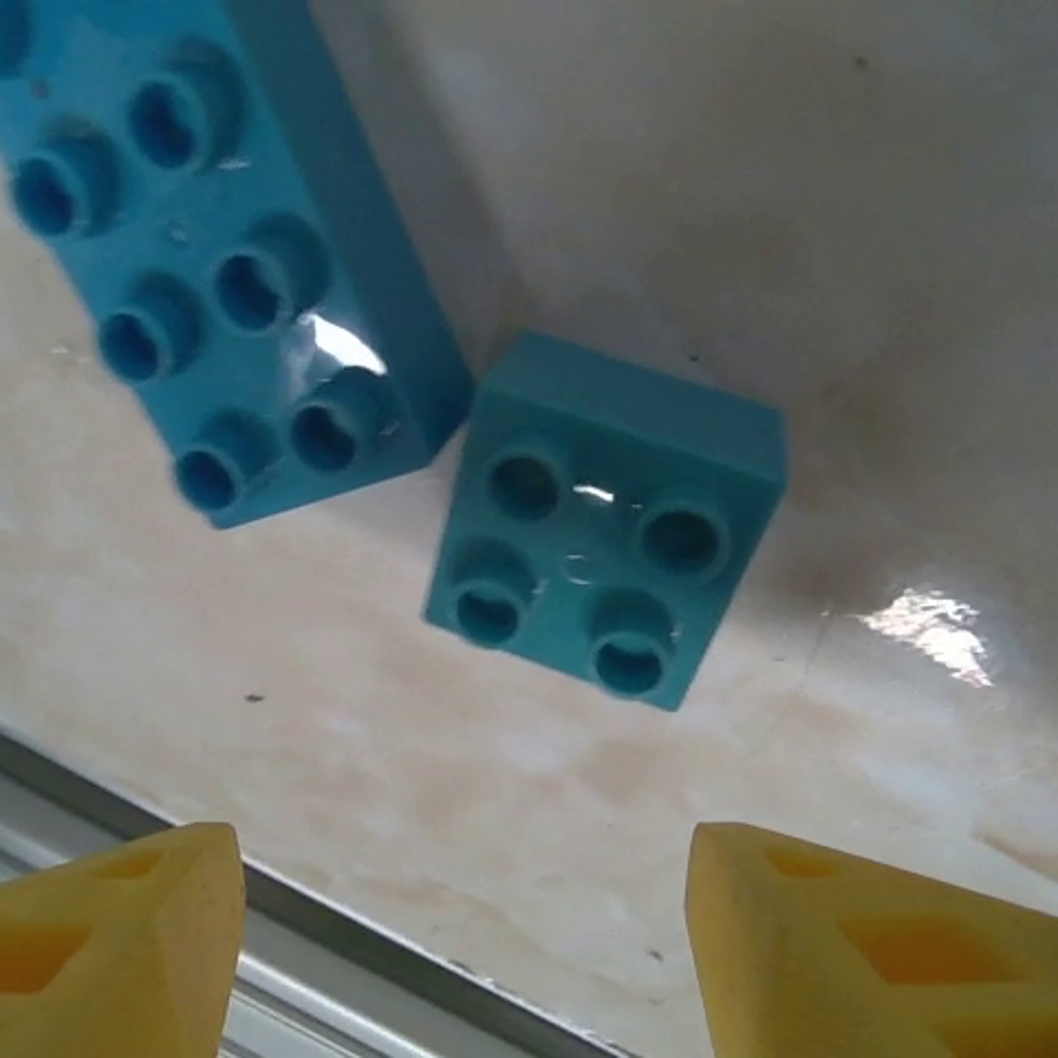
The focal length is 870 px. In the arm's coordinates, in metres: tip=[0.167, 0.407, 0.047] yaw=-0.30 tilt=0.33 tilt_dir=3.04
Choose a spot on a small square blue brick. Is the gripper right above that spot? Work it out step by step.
Small square blue brick: at (609, 519)
Where the gripper would land: (546, 661)
Offset right in the picture ~ 0.009 m
Offset up in the picture ~ 0.035 m
Picture right, in the arm's axes = (cos(yaw), sin(yaw)) = (cos(-0.30), sin(-0.30)) = (0.955, -0.296)
Picture up, in the arm's axes = (-sin(yaw), cos(yaw)) = (0.296, 0.955)
Move = offset right * picture right + offset up * picture up = 0.009 * (0.955, -0.296) + 0.035 * (0.296, 0.955) = (0.019, 0.031) m
New position = tip + move = (0.167, 0.407) + (0.019, 0.031) = (0.186, 0.438) m
Length of the move = sqrt(0.019**2 + 0.031**2) = 0.036 m
Lined up (within 0.02 m)? 0.036 >= 0.02, so no
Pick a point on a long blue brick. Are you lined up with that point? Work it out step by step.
Long blue brick: at (173, 243)
Where the gripper would land: (546, 661)
Offset right in the picture ~ -0.036 m
Offset up in the picture ~ 0.060 m
Picture right, in the arm's axes = (cos(yaw), sin(yaw)) = (cos(-0.30), sin(-0.30)) = (0.955, -0.296)
Picture up, in the arm's axes = (-sin(yaw), cos(yaw)) = (0.296, 0.955)
Move = offset right * picture right + offset up * picture up = -0.036 * (0.955, -0.296) + 0.060 * (0.296, 0.955) = (-0.017, 0.068) m
New position = tip + move = (0.167, 0.407) + (-0.017, 0.068) = (0.150, 0.475) m
Length of the move = sqrt((-0.017)**2 + 0.068**2) = 0.070 m
Lined up (within 0.02 m)? 0.070 >= 0.02, so no
